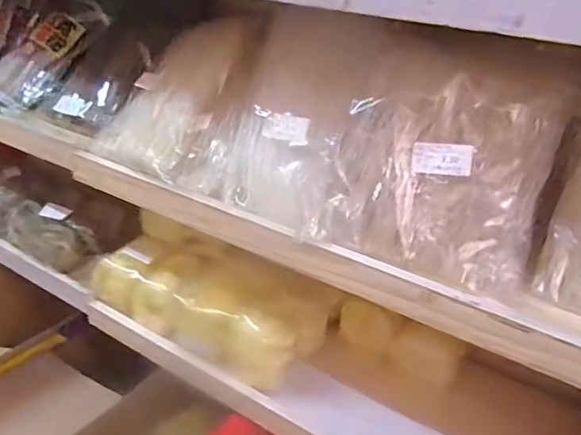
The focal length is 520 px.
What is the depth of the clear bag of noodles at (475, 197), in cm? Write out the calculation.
Edge pixels: (465, 75), (412, 268)
Real size ≈ 20.2 cm
Apparent size = √((465 - 412)² + (268 - 75)²) = 200 px
Distance = focal length × real size / apparent size = 520 × 20.2 / 200 = 52.5 cm
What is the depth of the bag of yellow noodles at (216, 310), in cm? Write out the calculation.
Edge pixels: (101, 258), (317, 349)
Real size ≈ 38.3 cm
Apparent size = √((317 - 101)² + (349 - 258)²) = 234 px
Distance = focal length × real size / apparent size = 520 × 38.3 / 234 = 85.1 cm
